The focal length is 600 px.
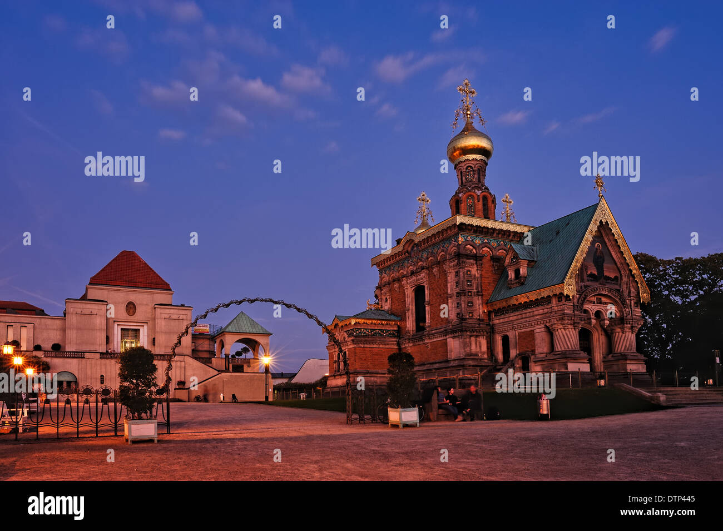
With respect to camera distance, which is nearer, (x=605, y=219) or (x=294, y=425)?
(x=294, y=425)

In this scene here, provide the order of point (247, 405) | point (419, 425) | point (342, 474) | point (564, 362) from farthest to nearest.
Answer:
point (247, 405) > point (564, 362) > point (419, 425) > point (342, 474)

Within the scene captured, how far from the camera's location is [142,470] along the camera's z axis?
37.3 ft

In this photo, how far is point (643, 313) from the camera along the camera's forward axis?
45719mm

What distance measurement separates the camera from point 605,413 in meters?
25.2

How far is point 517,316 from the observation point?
40125 millimetres

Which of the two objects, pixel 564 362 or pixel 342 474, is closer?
pixel 342 474

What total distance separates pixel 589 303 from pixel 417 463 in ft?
96.9

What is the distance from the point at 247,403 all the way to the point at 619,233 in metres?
29.6

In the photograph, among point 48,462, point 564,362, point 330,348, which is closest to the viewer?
point 48,462

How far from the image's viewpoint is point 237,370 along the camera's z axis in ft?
231

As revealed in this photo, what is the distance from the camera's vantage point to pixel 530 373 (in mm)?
33469

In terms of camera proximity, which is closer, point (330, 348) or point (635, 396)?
point (635, 396)

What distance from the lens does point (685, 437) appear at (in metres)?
14.8

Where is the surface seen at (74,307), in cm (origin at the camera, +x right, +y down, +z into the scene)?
(-2951, 435, 6175)

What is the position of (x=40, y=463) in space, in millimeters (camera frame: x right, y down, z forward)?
(-6751, 4181, 12633)

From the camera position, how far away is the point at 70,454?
47.8ft

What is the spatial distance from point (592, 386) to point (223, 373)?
36.7 m

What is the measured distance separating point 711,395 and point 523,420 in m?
12.1

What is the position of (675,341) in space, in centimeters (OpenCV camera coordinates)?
(2319, 563, 4431)

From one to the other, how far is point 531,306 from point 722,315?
14.9m

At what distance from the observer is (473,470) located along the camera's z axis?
34.7 feet

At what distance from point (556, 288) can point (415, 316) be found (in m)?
14.2
